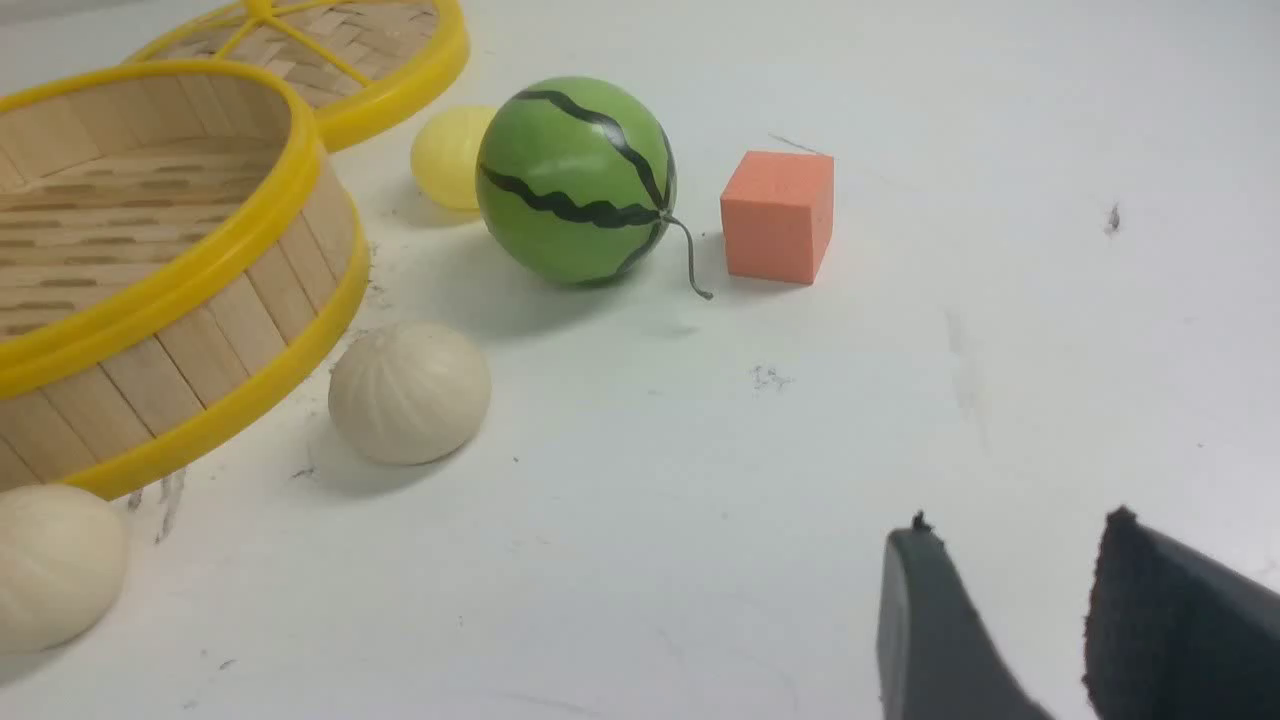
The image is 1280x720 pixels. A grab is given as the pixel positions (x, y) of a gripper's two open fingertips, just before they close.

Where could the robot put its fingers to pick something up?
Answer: [[316, 438], [522, 385]]

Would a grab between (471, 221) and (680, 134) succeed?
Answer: Yes

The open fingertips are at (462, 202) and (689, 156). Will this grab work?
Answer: Yes

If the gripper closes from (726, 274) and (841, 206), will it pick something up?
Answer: Yes

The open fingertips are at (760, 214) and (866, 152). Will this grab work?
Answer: No

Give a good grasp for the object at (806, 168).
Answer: [[713, 228], [854, 247]]

